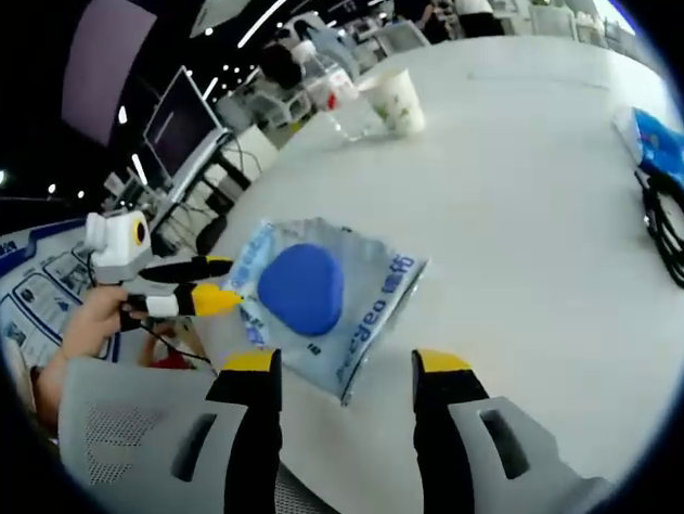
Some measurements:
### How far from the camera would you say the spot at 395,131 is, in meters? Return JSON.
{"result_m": 0.253}

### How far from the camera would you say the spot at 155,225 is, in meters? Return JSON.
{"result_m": 0.424}

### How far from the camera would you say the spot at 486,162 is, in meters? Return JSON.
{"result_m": 0.164}

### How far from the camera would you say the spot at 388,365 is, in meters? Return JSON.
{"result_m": 0.125}

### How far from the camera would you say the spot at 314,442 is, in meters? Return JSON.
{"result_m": 0.115}

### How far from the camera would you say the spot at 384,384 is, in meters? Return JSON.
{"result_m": 0.120}

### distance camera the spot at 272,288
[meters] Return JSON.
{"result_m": 0.207}

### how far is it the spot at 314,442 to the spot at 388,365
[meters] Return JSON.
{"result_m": 0.075}

